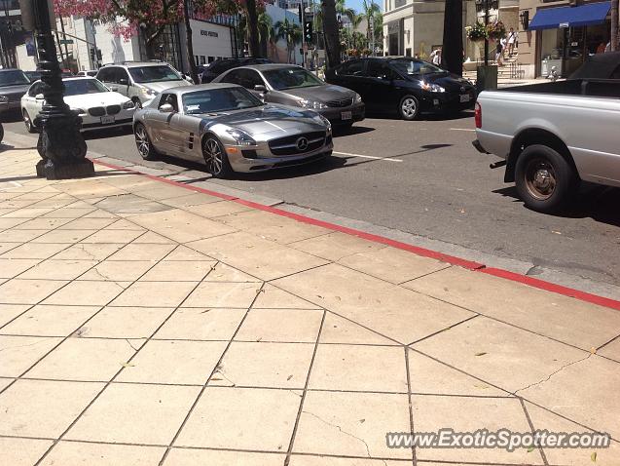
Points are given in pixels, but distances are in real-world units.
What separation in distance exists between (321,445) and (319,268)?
2433mm

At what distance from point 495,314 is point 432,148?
25.2 feet

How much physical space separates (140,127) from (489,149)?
7248 millimetres

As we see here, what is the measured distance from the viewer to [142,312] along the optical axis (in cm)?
433

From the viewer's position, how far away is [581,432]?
9.22 feet

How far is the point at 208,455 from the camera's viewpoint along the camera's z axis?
273 centimetres

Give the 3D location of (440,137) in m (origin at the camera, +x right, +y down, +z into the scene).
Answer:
(2.76, -2.01, 12.58)

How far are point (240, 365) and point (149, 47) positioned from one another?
3123 cm

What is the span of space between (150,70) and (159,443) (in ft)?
58.7

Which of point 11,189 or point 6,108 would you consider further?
point 6,108

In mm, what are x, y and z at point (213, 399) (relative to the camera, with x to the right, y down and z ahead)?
(-513, 884, 3172)

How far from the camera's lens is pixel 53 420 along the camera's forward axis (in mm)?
3040

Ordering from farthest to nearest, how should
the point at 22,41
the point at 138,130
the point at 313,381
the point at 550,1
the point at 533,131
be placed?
the point at 22,41 → the point at 550,1 → the point at 138,130 → the point at 533,131 → the point at 313,381

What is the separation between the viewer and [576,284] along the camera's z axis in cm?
475

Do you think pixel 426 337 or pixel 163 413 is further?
pixel 426 337

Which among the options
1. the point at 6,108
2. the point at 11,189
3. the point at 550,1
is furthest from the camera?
the point at 550,1

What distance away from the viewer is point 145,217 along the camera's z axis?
7.04 metres

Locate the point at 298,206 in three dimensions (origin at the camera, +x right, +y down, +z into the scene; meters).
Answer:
(-0.15, -0.35, 7.82)

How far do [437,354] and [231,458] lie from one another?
144 cm

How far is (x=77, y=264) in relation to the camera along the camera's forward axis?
5412mm

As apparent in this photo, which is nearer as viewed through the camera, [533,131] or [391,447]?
[391,447]

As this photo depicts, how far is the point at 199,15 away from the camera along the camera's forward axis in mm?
36506

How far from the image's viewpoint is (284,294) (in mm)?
4543
